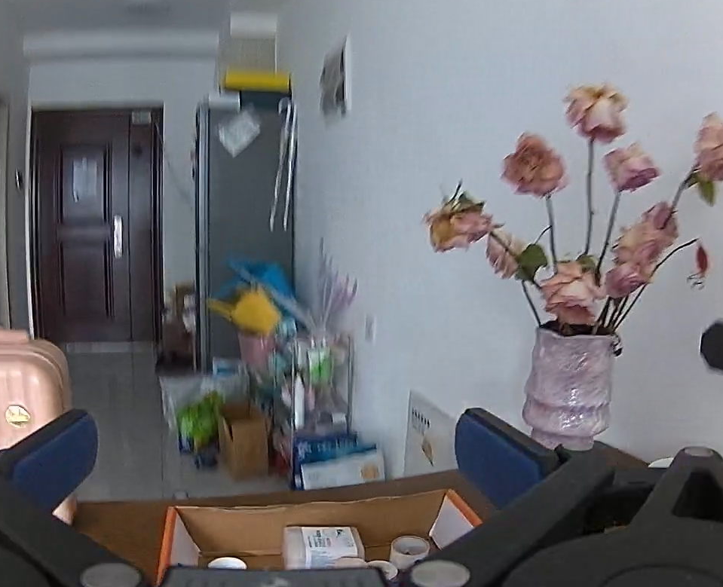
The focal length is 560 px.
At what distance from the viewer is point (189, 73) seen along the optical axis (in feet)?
14.70

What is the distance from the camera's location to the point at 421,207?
1.75 metres

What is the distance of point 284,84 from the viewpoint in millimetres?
3230

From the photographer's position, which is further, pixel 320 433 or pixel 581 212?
pixel 320 433

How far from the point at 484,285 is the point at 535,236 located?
0.25 metres

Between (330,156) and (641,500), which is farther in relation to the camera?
(330,156)

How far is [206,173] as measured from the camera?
120.18 inches

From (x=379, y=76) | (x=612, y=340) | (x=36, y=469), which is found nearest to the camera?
(x=36, y=469)

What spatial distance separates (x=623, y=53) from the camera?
87.2 cm

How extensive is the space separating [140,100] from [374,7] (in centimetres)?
315.2

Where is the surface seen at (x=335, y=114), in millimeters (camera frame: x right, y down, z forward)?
(-107, -807, 2469)

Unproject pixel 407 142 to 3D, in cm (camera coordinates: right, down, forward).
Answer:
(15.8, -49.1, 180.6)

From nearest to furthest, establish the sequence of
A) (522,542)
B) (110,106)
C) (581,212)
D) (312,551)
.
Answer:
1. (522,542)
2. (312,551)
3. (581,212)
4. (110,106)

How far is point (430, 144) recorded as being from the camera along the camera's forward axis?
1.66m

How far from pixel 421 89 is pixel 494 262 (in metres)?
1.04

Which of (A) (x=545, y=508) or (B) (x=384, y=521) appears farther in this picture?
(B) (x=384, y=521)

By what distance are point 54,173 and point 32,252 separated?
709mm

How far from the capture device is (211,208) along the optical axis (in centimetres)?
309.3

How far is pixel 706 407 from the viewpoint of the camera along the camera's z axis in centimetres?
75.5

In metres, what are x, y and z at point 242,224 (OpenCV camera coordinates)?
(-0.678, -0.393, 3.162)

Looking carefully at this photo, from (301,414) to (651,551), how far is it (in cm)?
227.9

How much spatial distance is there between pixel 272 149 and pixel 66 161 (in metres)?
2.29

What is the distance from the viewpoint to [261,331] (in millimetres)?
2736
